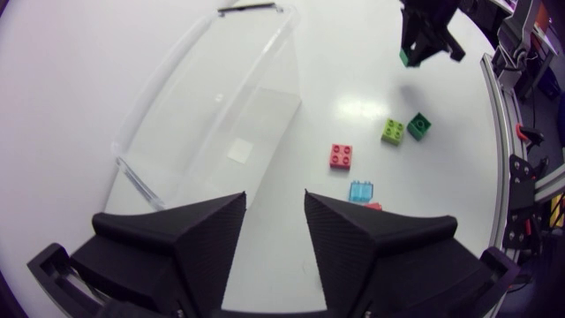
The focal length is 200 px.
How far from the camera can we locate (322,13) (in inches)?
18.52

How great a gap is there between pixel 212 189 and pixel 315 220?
0.501 feet

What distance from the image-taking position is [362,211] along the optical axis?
6.4 centimetres

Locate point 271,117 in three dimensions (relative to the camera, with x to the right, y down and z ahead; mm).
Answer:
(-4, -37, 283)

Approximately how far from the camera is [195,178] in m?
0.154

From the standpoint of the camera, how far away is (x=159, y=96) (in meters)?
0.267

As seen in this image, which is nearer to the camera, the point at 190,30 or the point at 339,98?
the point at 190,30

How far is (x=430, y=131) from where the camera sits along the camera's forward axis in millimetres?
266

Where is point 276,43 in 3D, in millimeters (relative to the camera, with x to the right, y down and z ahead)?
(3, -106, 193)

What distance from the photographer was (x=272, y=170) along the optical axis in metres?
0.327

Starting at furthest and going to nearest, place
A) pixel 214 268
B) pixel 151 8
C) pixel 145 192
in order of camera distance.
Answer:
pixel 151 8 → pixel 145 192 → pixel 214 268

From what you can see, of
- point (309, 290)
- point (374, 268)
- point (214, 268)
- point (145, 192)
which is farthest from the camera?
point (309, 290)

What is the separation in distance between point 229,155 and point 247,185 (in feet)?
0.297

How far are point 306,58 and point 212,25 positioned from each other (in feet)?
0.700

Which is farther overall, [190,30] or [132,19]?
[132,19]

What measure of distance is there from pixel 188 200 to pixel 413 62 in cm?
35.9

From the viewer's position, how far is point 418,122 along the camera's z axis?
10.29 inches

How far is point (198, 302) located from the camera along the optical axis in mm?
47

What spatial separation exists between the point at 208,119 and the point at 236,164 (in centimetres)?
17.4

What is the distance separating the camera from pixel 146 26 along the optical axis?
43.0 cm

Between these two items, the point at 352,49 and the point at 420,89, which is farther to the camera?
the point at 352,49

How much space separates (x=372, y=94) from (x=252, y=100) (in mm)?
232

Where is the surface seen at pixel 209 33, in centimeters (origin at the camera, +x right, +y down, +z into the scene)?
(-11.3, -19.5, 30.1)
